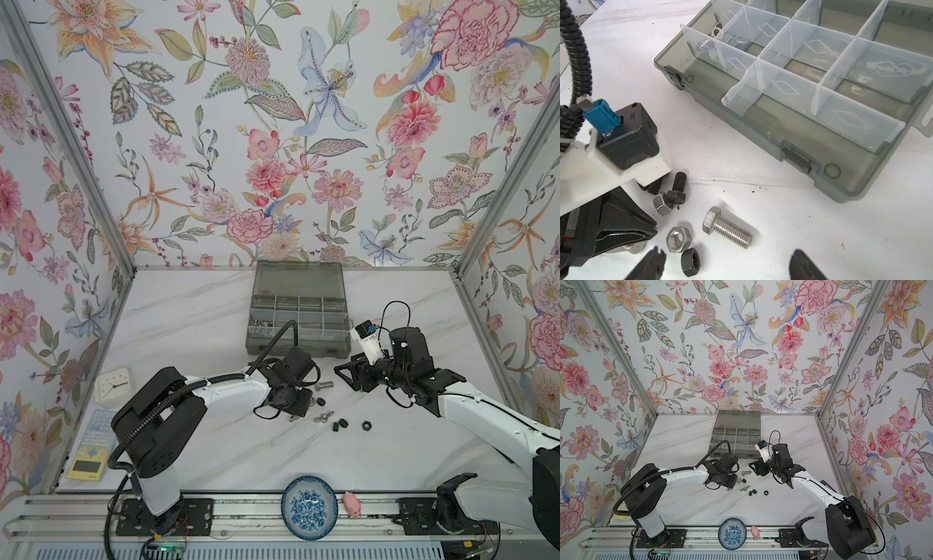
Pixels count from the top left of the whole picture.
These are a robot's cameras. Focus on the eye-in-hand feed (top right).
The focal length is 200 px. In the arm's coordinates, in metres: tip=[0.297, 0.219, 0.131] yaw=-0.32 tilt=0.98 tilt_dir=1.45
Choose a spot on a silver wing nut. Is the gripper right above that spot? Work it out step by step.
Silver wing nut: at (633, 247)
Where the gripper would land: (756, 259)
Offset right in the image ≈ -0.135 m
Offset up in the image ≈ 0.011 m
Image right, in the arm's axes = (cos(yaw), sin(yaw)) = (cos(-0.32), sin(-0.32)) = (0.949, -0.315)
Image up, in the arm's axes = (-sin(yaw), cos(yaw)) = (0.315, 0.949)
Move = offset right × image right + offset up × image up = -0.135 × (0.949, -0.315) + 0.011 × (0.315, 0.949) = (-0.125, 0.053) m
Goal = tip + move = (0.297, 0.219) + (-0.125, 0.053) = (0.172, 0.272) m
Distance to move = √((-0.125)² + 0.053²) = 0.136 m
Lined up (within 0.02 m)? 0.136 ≥ 0.02, so no
